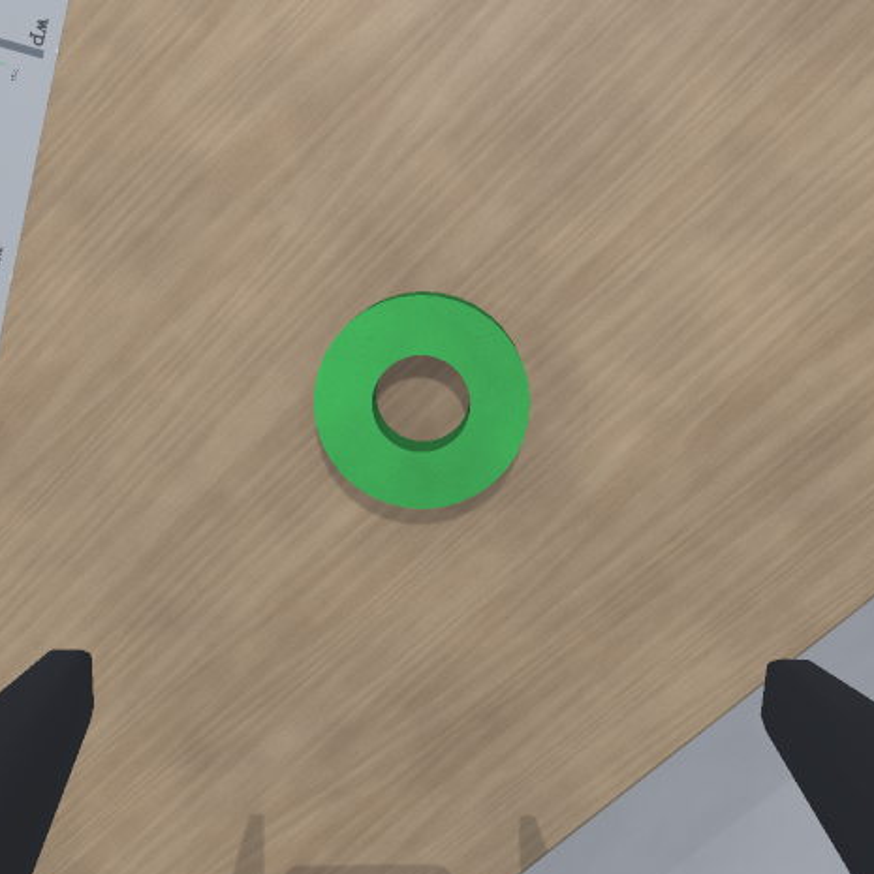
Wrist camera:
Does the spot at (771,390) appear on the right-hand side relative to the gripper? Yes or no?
Yes.

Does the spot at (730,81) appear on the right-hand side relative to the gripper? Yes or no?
Yes.

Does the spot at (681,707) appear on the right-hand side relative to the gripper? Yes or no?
Yes.

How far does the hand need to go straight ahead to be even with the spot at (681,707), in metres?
Roughly 0.243 metres.

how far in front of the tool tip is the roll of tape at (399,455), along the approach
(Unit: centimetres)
Estimated 24.0 centimetres.

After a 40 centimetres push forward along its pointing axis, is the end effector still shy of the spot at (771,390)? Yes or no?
No.

